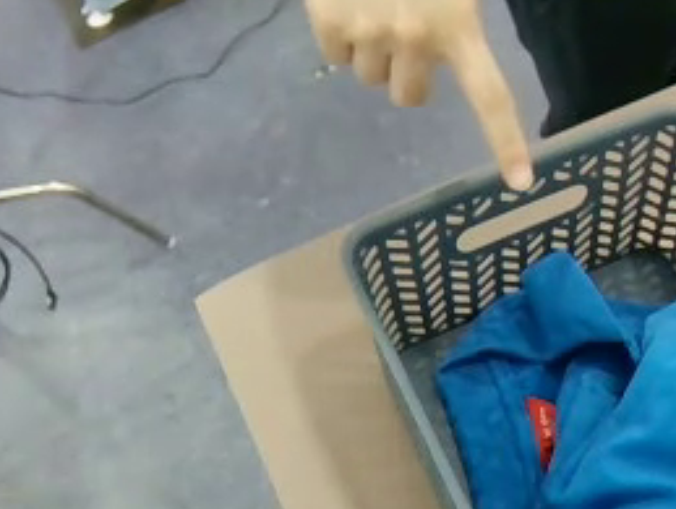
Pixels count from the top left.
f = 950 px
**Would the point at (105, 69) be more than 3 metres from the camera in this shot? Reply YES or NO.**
NO.

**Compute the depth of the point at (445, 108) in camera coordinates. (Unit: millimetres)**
About 1860 millimetres.

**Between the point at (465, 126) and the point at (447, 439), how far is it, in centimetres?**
About 133.6 centimetres.

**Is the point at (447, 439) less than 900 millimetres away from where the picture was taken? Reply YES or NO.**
YES.

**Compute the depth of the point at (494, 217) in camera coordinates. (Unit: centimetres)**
About 52.8 centimetres.

